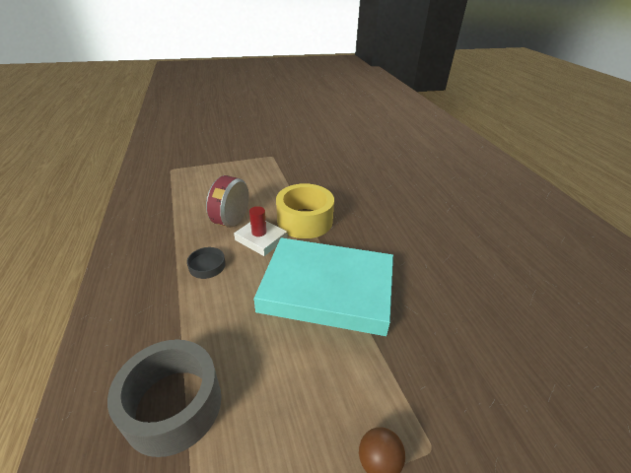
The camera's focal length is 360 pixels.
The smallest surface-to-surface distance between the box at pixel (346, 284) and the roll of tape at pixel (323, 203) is 1.6 inches.
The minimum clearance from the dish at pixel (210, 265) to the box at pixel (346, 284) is 2.9 inches.
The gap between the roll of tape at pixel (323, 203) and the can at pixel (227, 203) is 2.1 inches.
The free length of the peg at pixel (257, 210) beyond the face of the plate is 1.7 inches.
